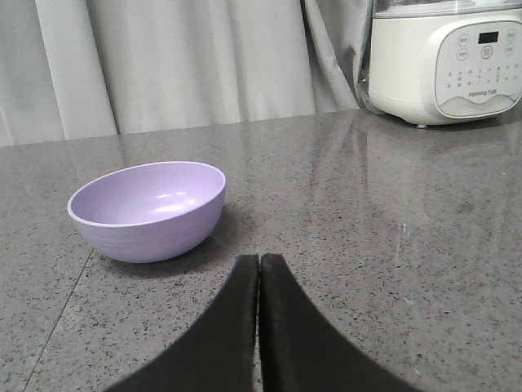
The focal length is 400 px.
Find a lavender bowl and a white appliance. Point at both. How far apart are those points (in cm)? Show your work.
Lavender bowl: pixel (145, 212), depth: about 40.3 cm
White appliance: pixel (446, 56), depth: about 57.0 cm
Difference across the image: about 42.6 cm
Depth difference = 57.0 - 40.3 = 16.7 cm
Distance = sqrt(difference across the image^2 + depth difference^2) = sqrt(42.6^2 + 16.7^2) = 45.8 cm
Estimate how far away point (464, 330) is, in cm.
25.7
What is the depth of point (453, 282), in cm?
29.9
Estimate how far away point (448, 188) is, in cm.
44.7
